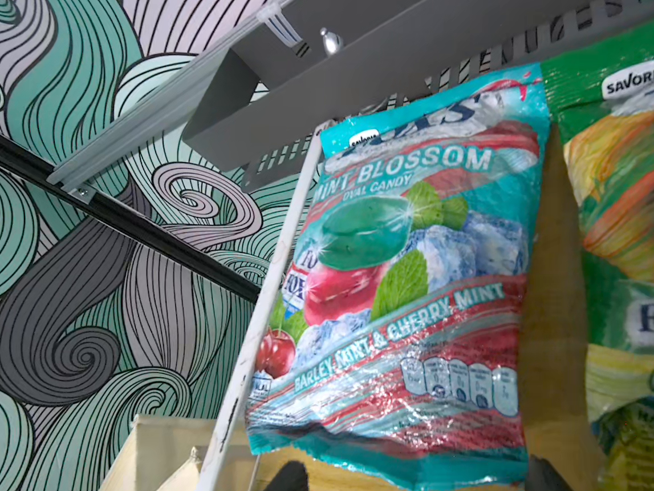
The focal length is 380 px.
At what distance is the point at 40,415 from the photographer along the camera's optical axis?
0.68 metres

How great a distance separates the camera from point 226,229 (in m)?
0.78

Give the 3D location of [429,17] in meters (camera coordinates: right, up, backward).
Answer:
(0.052, 0.105, -0.187)

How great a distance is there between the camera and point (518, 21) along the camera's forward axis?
0.17m

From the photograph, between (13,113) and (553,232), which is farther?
(13,113)

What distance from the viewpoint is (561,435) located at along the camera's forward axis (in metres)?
0.10

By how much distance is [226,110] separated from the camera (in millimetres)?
375

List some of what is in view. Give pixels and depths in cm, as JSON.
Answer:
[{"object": "teal packet", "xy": [400, 304], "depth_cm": 12.4}, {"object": "shelf", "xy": [554, 326], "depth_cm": 11.8}]

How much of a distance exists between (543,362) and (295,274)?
0.10 meters

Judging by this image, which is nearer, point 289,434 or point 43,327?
point 289,434

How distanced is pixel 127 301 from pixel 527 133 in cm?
79.3

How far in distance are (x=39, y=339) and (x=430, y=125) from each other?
73.7cm

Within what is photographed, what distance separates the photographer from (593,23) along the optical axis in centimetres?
16.3

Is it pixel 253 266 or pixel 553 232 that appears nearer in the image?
pixel 553 232

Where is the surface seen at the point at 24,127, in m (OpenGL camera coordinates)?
(-0.414, 0.156, -0.667)

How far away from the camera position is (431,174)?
146 mm

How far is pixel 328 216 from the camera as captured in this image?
0.565 feet

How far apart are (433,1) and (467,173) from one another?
0.09m
